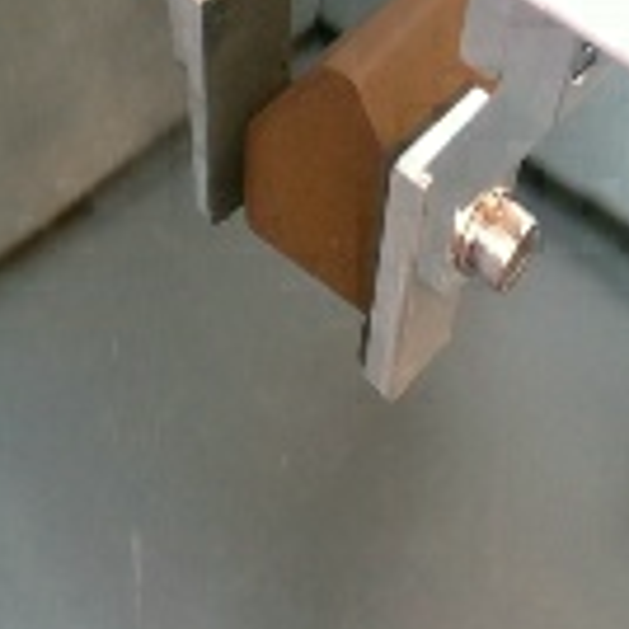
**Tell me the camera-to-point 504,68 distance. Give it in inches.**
about 4.3 inches

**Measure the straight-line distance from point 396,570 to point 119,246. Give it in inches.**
about 4.8 inches

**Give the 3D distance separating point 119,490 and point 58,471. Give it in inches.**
about 0.7 inches

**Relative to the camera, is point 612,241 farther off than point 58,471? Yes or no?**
yes

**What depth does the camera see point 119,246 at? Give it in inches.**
about 9.6 inches

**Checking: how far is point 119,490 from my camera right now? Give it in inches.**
about 7.7 inches

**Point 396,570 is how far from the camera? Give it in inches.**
about 7.5 inches

